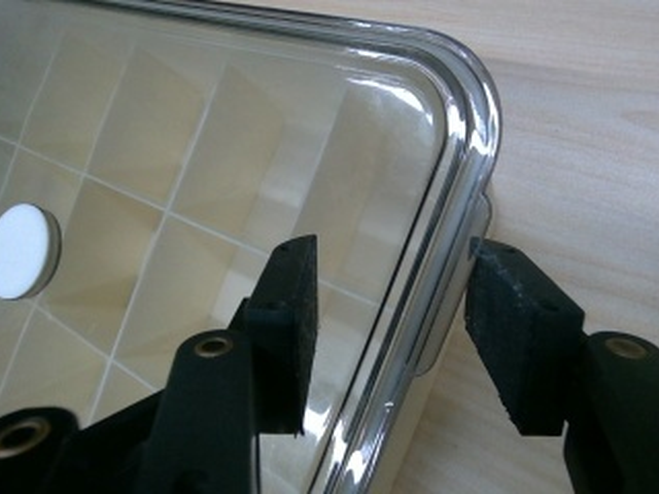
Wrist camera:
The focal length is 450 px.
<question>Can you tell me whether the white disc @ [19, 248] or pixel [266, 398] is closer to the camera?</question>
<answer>Pixel [266, 398]</answer>
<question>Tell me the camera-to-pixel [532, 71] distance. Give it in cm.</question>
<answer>~16.9 centimetres</answer>
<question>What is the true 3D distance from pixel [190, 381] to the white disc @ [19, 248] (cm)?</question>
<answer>~13.3 centimetres</answer>
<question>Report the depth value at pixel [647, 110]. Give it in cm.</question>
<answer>~14.9 centimetres</answer>
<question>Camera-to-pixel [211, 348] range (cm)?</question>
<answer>~7.5 centimetres</answer>
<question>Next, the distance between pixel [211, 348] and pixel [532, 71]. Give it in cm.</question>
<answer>~16.1 centimetres</answer>
